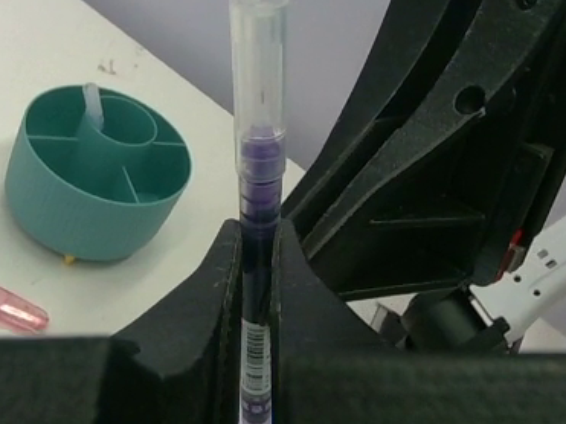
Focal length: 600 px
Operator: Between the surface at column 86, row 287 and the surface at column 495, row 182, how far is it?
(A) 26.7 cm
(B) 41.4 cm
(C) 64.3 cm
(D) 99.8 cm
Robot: (B) 41.4 cm
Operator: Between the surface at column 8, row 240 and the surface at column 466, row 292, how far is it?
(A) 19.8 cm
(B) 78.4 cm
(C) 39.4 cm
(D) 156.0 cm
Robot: (C) 39.4 cm
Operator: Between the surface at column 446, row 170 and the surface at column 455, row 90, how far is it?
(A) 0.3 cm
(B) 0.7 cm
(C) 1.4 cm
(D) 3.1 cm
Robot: (D) 3.1 cm
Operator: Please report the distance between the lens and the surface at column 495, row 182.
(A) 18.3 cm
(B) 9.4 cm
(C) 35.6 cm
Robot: (A) 18.3 cm
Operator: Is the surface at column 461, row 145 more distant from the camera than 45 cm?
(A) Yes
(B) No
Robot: (B) No
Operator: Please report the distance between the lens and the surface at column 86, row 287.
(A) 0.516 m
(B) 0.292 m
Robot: (A) 0.516 m
